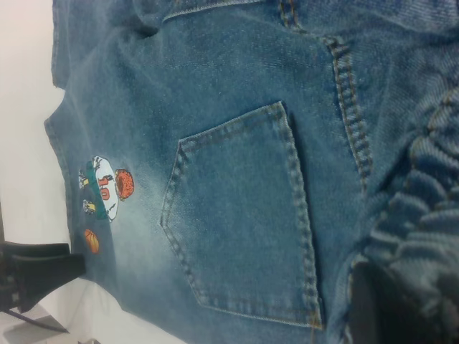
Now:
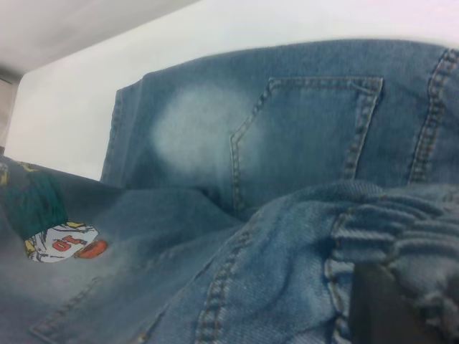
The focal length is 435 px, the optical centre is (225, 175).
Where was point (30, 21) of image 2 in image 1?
out of view
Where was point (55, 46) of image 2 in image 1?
out of view
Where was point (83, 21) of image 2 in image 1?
out of view
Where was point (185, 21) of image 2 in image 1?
out of view
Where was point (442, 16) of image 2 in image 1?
out of view
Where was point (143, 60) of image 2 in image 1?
out of view
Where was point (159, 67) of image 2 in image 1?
out of view
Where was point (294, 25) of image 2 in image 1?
out of view
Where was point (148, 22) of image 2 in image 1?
out of view
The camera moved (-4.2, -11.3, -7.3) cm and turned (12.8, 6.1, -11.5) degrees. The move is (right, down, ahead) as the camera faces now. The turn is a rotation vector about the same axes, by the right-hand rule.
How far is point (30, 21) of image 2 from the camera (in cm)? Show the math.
In image 1: out of view, so can't triangulate
Estimated depth: about 76.7 cm
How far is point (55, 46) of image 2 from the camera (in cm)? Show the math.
In image 1: out of view, so can't triangulate
Estimated depth: about 86.3 cm
